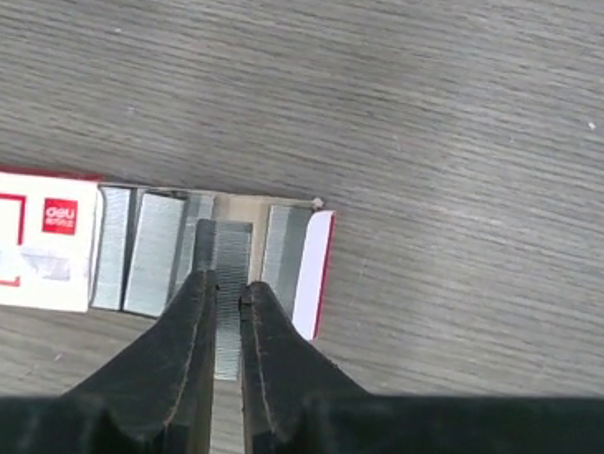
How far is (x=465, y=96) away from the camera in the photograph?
191mm

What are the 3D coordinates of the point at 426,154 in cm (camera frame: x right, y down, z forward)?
(3.6, -2.1, 19.3)

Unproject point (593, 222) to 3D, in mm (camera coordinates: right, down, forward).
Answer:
(84, -1, 197)

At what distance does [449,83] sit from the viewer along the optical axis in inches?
7.51

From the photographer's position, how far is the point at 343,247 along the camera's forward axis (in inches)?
7.69

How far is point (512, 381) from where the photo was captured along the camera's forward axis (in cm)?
20.2

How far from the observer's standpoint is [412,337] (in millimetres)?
199

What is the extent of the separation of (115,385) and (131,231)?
0.106 metres

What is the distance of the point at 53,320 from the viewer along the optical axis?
0.639 ft

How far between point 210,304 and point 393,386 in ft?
0.279

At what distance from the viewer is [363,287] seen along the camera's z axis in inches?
7.75

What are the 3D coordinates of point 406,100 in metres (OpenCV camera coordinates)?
(0.030, -0.037, 0.191)

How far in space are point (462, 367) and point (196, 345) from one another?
4.73 inches

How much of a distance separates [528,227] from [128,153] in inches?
4.73

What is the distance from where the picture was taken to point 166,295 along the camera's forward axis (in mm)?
187

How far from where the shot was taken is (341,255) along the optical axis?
0.196m

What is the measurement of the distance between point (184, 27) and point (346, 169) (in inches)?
2.49

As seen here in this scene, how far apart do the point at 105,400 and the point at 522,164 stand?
152 millimetres
